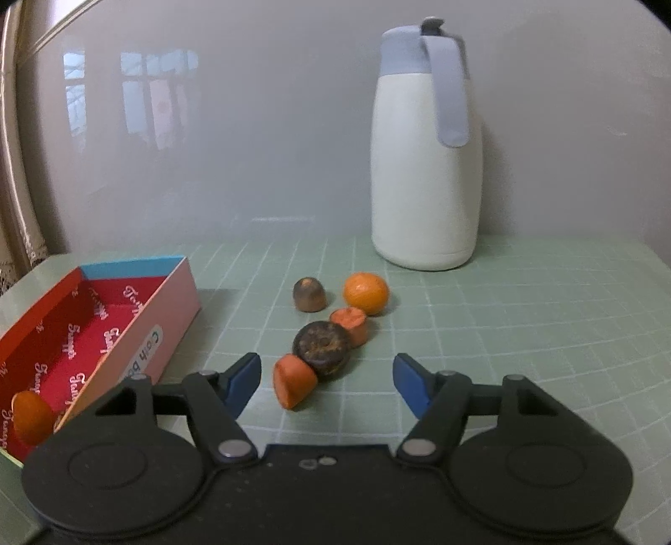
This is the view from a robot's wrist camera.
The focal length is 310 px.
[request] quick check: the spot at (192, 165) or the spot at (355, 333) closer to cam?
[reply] the spot at (355, 333)
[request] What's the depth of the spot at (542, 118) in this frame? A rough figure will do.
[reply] approx. 33 centimeters
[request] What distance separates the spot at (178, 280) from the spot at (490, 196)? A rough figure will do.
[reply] approx. 42 centimeters
